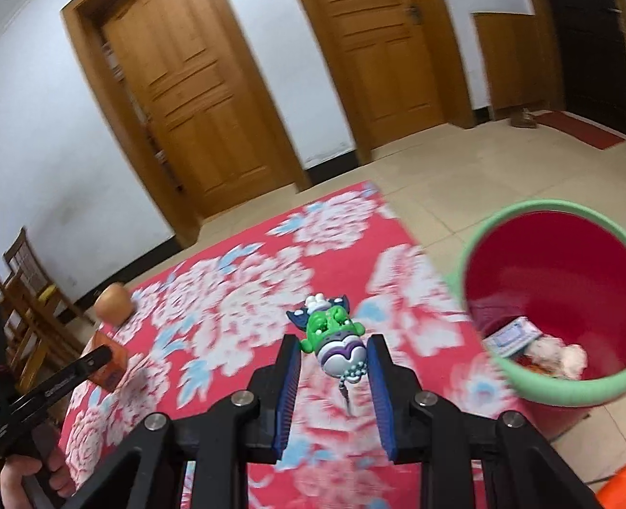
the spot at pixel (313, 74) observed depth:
5 ft.
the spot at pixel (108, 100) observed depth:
4 ft.
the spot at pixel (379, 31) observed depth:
5 ft.
